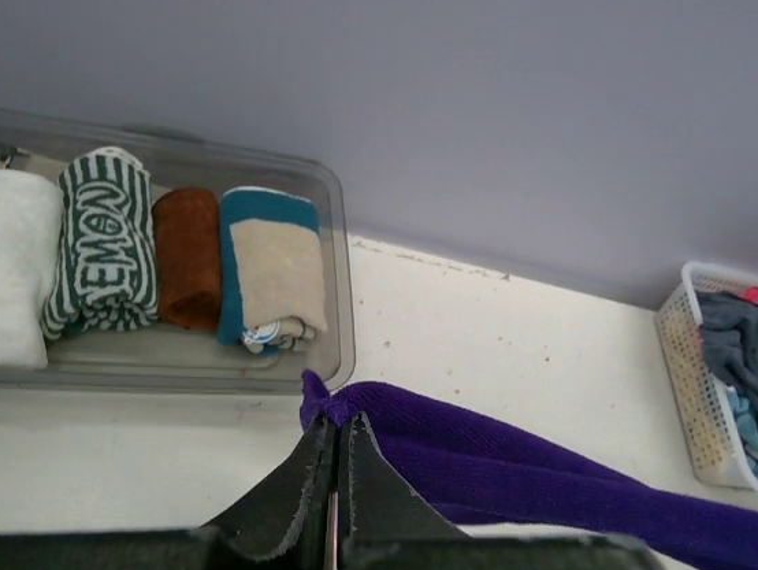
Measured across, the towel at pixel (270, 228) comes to 10.8 centimetres.
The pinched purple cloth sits 16.1 centimetres from the camera.
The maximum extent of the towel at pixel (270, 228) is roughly 18.9 centimetres.
